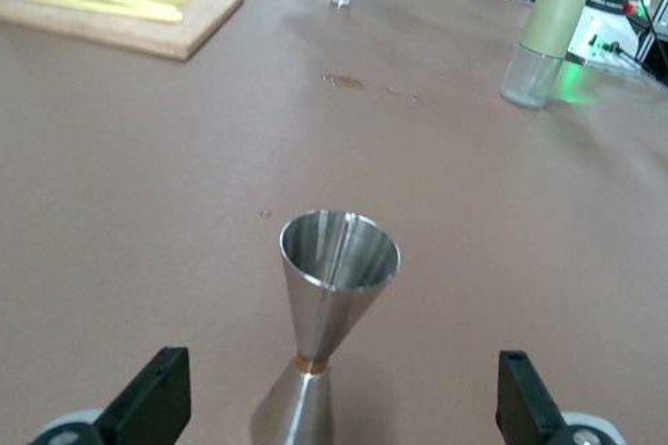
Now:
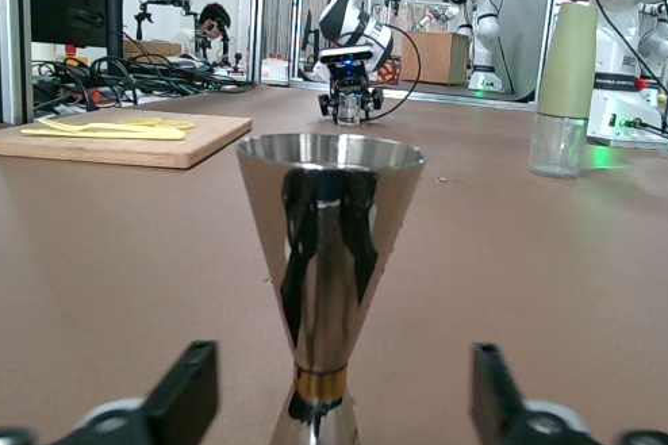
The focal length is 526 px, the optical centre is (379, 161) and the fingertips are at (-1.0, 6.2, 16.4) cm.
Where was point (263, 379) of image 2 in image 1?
[263, 314]
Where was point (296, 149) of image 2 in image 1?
[314, 242]
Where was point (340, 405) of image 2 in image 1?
[326, 372]
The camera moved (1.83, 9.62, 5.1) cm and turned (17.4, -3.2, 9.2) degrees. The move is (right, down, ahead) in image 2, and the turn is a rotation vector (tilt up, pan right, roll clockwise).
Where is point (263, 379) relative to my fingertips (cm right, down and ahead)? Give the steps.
Match in image 1: (263, 314)
Lens distortion: small
Corrected for the turn = (263, 314) rotated by (-17.4, 3.2, -9.2) degrees = (322, 525)
Parallax in y = 525 − 379 = 146 px
Pixels from centre = 525 − 161 = 364 px
Depth = (focal length × move down − pixels from centre × move ahead) / parallax = (526 × 9.62 − 364 × 5.1) / 146 = (5060.12 − 1856.4) / 146 = 3203.72 / 146 = 21.9 cm
Right of the camera = (x − centre x) × depth / focal length = (263 − 379) × 21.9 / 526 = -4.8 cm
Down from the camera = (y − centre y) × depth / focal length = (379 − 161) × 21.9 / 526 = 9.1 cm
Offset = (right, down, depth) − fingertips = (-4.8, 9.1, 21.9) − (-1.0, 6.2, 16.4) = (-3.8, 2.9, 5.5) cm
Is that point where the fingertips would close? no
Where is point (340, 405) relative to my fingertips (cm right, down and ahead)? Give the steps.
Match in image 1: (326, 372)
Lens distortion: small
Corrected for the turn = (326, 372) rotated by (-17.4, 3.2, -9.2) degrees = (404, 594)
Parallax in y = 594 − 405 = 189 px
Pixels from centre = 594 − 161 = 433 px
Depth = (focal length × move down − pixels from centre × move ahead) / parallax = (526 × 9.62 − 433 × 5.1) / 189 = (5060.12 − 2208.3) / 189 = 2851.82 / 189 = 15.1 cm
Right of the camera = (x − centre x) × depth / focal length = (340 − 379) × 15.1 / 526 = -1.1 cm
Down from the camera = (y − centre y) × depth / focal length = (405 − 161) × 15.1 / 526 = 7.0 cm
Offset = (right, down, depth) − fingertips = (-1.1, 7.0, 15.1) − (-1.0, 6.2, 16.4) = (-0.1, 0.8, -1.3) cm
Is that point where the fingertips would close? yes
